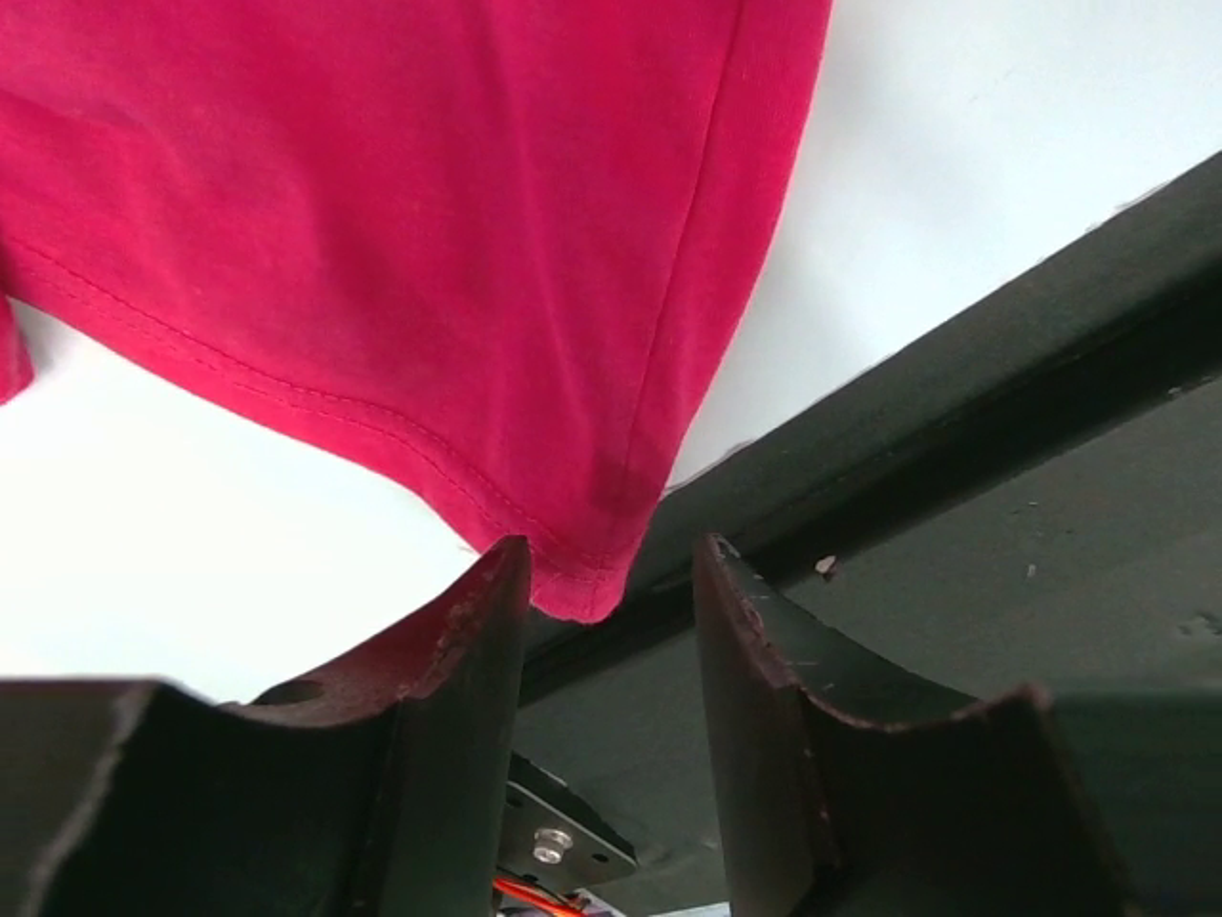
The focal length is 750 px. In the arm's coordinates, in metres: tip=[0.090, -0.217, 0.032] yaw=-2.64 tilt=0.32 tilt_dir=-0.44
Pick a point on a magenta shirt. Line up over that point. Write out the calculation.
Magenta shirt: pixel (380, 230)
Spot straight below the gripper: (613, 516)
Error right in the image ~ -0.048 m
Error up in the image ~ 0.055 m
Image right, in the arm's axes = (cos(yaw), sin(yaw)) = (cos(-2.64), sin(-2.64)) = (-0.877, -0.481)
Image up, in the arm's axes = (-sin(yaw), cos(yaw)) = (0.481, -0.877)
Move = error right * image right + error up * image up = -0.048 * (-0.877, -0.481) + 0.055 * (0.481, -0.877) = (0.069, -0.025) m
New position = tip + move = (0.090, -0.217) + (0.069, -0.025) = (0.159, -0.242) m
Length of the move = sqrt(0.069**2 + (-0.025)**2) = 0.073 m
Lined up to begin with (within 0.02 m)? 0.073 >= 0.02, so no
